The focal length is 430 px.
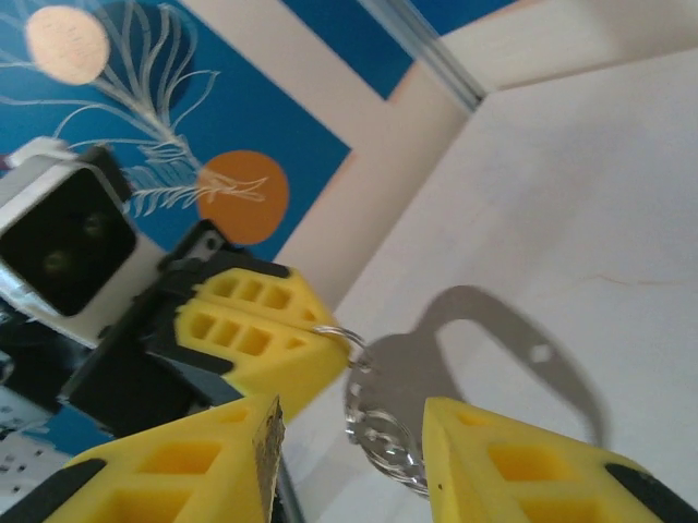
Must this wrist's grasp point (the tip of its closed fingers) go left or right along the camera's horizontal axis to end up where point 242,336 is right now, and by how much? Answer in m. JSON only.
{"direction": "left", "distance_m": 0.039}

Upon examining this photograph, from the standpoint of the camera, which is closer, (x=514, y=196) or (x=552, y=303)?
(x=552, y=303)

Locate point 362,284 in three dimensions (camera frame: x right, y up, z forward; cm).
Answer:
(2.8, -4.1, 75.1)

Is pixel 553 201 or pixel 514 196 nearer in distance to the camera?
pixel 553 201

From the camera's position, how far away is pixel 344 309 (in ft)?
2.472

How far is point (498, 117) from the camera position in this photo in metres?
0.714

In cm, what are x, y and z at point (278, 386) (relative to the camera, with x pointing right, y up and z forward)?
(-2.4, -4.4, 15.0)

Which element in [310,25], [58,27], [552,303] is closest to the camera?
[552,303]

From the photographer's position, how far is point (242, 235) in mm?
750

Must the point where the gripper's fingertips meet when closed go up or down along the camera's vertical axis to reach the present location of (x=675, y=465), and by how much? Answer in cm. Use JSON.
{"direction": "down", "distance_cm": 10.2}

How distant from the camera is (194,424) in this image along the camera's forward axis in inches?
2.98

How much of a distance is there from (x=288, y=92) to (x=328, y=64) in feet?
0.288

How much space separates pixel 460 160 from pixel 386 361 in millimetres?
368

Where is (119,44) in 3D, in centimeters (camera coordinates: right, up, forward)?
(-33.8, 32.4, 63.1)

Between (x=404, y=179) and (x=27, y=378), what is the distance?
70.4cm

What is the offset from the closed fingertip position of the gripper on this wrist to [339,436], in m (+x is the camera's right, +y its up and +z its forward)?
(-0.011, -0.198, 0.472)

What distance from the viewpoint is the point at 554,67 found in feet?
2.131

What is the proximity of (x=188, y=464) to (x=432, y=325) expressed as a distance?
0.498m

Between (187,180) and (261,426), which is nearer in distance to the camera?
(261,426)

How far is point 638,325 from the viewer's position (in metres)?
0.351

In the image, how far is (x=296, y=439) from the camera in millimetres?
641

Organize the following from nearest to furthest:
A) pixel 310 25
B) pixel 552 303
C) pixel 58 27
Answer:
1. pixel 552 303
2. pixel 58 27
3. pixel 310 25

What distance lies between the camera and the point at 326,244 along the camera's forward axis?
0.807m

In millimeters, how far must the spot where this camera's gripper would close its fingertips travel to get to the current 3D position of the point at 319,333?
59

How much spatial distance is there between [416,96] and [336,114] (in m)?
0.165

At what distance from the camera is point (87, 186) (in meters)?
0.147

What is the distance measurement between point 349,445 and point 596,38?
619 mm
